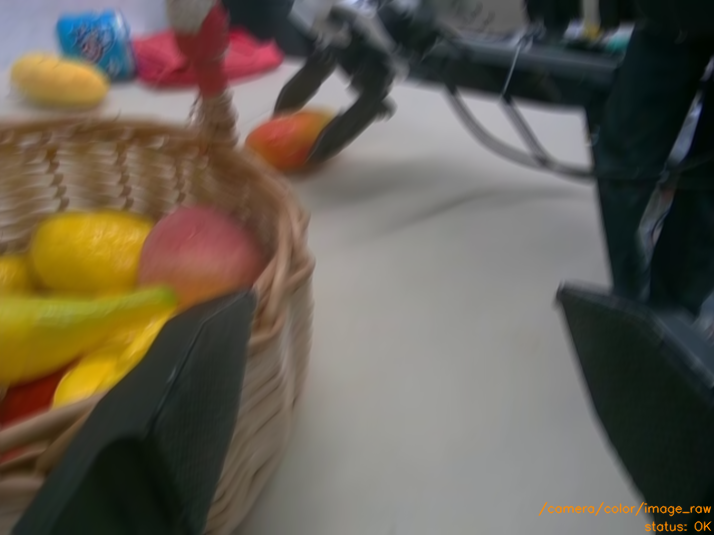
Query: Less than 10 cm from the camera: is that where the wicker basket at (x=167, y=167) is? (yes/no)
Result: No.
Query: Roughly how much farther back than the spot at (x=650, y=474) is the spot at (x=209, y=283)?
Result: Approx. 13.4 cm.
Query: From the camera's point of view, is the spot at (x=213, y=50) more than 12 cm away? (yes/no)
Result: Yes.
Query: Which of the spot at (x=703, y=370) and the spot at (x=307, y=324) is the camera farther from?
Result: The spot at (x=307, y=324).
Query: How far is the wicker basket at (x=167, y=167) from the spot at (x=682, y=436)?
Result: Approx. 24.9 cm.
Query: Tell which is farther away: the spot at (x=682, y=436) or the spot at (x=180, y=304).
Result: The spot at (x=180, y=304).
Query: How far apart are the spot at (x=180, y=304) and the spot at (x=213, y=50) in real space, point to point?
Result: Approx. 11.5 cm.
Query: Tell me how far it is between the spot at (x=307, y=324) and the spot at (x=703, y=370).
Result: Approx. 15.0 cm.
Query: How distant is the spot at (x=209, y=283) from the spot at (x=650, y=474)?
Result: Approx. 17.9 cm.
